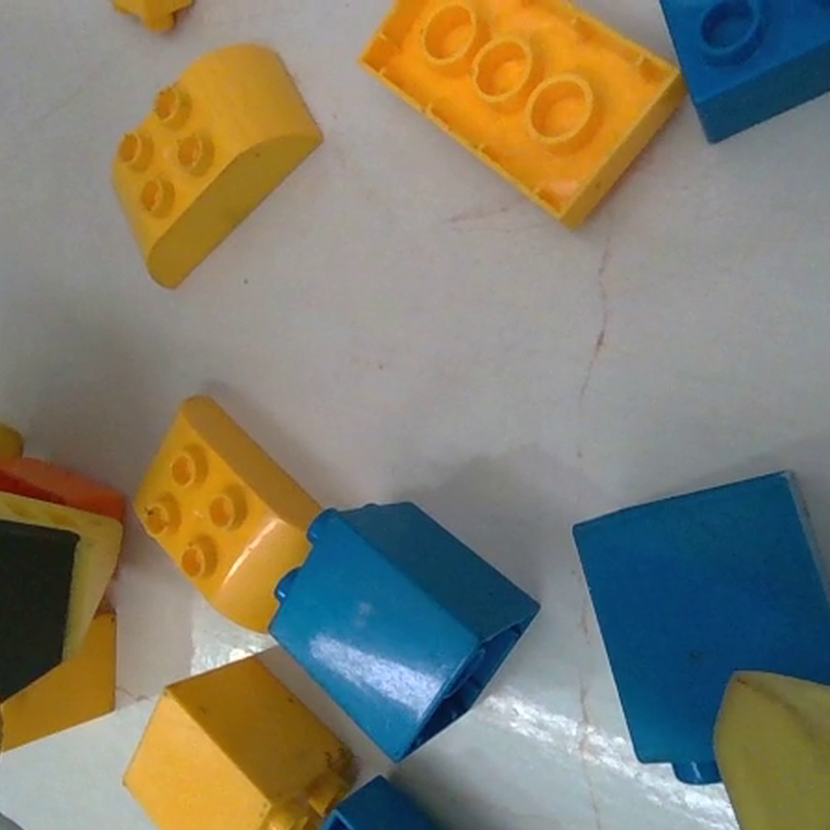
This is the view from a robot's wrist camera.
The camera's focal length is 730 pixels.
(1) Held up as a printed transparency and seen from its reverse side, which side of the yellow cube near (238, 773) would the blue brick near (708, 582) be on, right or left? Format: JSON
Solution: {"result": "left"}
(2) From the camera's perspective, is 'to the right of the blue brick near (708, 582)' a wrong description of where the yellow cube near (238, 773) is? Format: JSON
Solution: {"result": "yes"}
(3) If someone wrongly assumed the blue brick near (708, 582) and the curved yellow brick near (230, 128) were equally far from the camera, would they overestimate or underestimate how big the blue brick near (708, 582) is compared with the curved yellow brick near (230, 128)? Format: JSON
Solution: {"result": "overestimate"}
(4) If the camera pans right, does the curved yellow brick near (230, 128) leave the frame later or earlier than whatever is at the centre right now? Format: JSON
Solution: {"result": "earlier"}
